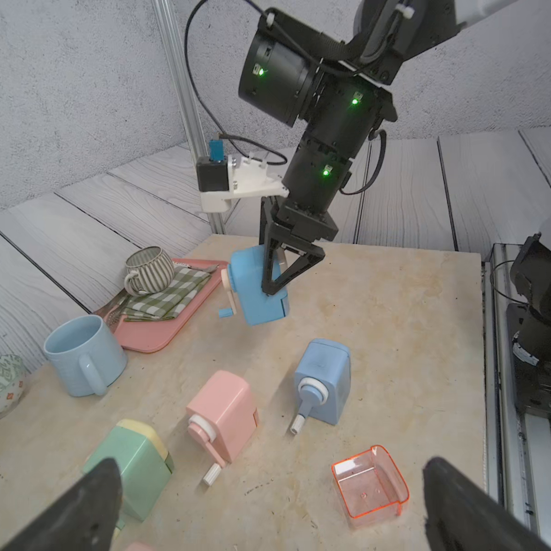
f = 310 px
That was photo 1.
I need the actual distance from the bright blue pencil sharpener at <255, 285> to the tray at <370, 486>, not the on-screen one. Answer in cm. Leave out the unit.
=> 23.0
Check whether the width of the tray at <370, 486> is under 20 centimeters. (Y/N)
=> Y
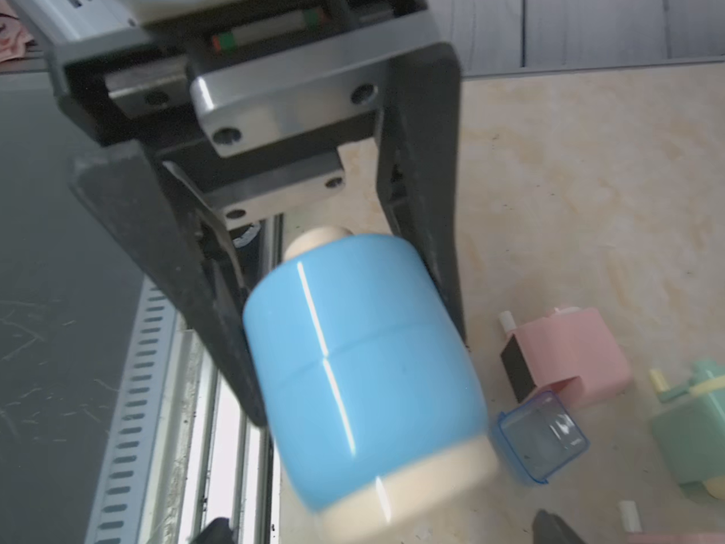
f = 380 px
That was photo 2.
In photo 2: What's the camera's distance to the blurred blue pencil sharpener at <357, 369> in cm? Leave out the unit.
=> 9.3
